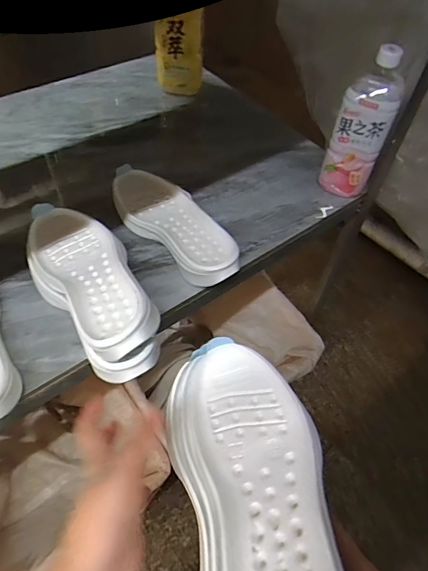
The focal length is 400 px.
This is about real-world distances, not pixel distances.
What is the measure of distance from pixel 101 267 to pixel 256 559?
349 millimetres

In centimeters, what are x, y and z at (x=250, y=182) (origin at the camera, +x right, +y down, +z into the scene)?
(6.5, -18.3, 70.6)

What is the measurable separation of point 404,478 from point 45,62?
2.004m

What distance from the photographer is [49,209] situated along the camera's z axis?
54.6 cm

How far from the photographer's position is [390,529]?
4.052ft

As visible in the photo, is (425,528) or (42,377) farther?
(425,528)

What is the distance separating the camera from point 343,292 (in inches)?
69.67

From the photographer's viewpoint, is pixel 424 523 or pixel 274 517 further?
pixel 424 523

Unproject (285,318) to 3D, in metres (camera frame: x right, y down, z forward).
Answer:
(0.191, 0.086, 1.060)

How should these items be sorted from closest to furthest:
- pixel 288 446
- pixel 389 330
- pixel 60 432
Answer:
pixel 288 446 < pixel 60 432 < pixel 389 330

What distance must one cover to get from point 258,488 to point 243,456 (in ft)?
0.100

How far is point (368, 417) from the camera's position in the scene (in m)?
1.444

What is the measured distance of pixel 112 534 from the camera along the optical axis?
26.0cm

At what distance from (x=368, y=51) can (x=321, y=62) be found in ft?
0.334

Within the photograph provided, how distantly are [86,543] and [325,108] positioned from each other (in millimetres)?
741

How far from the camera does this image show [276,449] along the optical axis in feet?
1.103

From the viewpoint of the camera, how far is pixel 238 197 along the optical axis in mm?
686

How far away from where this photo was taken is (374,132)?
1.943 ft

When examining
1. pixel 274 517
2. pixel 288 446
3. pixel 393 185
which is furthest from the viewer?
pixel 393 185

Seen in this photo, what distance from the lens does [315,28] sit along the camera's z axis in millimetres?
712

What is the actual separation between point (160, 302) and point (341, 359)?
1.237m

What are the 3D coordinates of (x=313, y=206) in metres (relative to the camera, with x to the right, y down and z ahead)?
(0.168, -0.133, 0.675)

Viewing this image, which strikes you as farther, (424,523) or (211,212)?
(424,523)
